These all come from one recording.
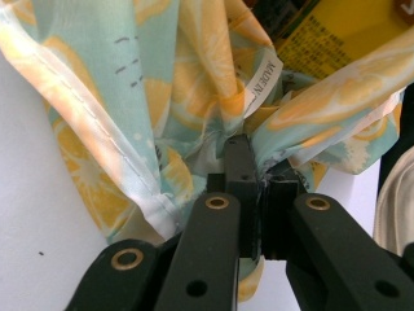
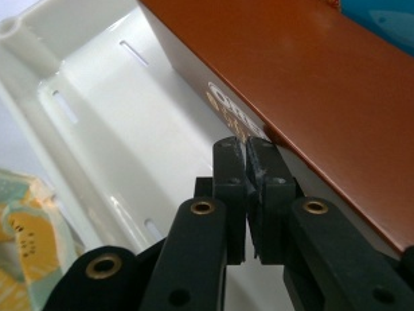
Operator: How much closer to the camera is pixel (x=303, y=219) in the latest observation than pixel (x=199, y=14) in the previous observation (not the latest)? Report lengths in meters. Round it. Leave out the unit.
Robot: 0.03
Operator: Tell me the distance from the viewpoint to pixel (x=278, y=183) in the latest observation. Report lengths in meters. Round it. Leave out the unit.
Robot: 0.07
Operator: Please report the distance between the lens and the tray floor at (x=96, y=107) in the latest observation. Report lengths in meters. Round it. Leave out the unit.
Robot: 0.19
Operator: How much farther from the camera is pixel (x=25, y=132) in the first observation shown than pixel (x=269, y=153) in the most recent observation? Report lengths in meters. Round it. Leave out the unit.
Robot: 0.03
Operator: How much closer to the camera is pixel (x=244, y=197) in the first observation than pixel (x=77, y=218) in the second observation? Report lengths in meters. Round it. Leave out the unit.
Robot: 0.04
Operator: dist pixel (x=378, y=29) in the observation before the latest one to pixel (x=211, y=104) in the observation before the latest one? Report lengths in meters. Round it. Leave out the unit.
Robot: 0.07
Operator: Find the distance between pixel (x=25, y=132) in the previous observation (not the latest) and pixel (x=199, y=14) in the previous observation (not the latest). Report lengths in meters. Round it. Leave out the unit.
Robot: 0.08
